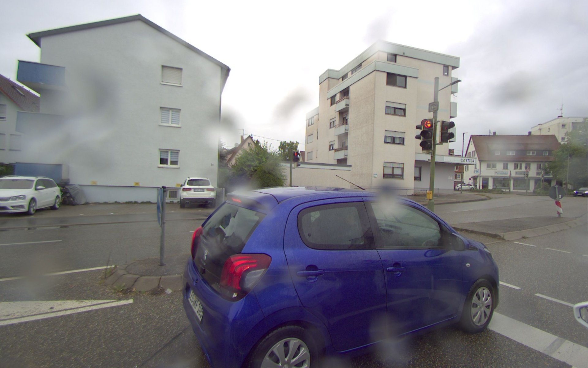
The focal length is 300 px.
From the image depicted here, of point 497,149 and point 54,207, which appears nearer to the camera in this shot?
point 54,207

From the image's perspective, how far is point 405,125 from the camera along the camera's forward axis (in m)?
30.6

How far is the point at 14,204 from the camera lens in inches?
433

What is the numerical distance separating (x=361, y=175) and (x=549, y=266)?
19.0 m

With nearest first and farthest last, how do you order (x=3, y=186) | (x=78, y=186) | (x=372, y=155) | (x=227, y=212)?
(x=227, y=212)
(x=3, y=186)
(x=78, y=186)
(x=372, y=155)

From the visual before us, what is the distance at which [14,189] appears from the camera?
1126cm

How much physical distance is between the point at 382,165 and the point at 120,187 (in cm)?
2243

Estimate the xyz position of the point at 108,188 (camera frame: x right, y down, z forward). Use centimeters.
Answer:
(-1174, 13, 1881)

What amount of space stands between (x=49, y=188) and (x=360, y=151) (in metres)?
25.3

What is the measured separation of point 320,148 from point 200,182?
26637 millimetres

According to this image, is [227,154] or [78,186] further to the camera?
[227,154]

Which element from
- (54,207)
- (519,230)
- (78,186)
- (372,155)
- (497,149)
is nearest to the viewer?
(519,230)

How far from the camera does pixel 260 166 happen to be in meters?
16.9

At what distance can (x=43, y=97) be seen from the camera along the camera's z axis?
17534 millimetres

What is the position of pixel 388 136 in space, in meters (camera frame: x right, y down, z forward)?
(9.27, -4.81, 30.27)

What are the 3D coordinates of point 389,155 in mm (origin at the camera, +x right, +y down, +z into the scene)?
(9339, -2960, 30094)

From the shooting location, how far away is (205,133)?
2061cm

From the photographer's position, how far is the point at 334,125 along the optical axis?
121 ft

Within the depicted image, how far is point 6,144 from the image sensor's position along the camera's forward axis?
29585mm

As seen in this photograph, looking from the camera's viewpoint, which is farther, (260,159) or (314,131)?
(314,131)

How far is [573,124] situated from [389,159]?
54.0 m

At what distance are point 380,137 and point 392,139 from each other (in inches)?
56.5

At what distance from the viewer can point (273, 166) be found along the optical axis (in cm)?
1710
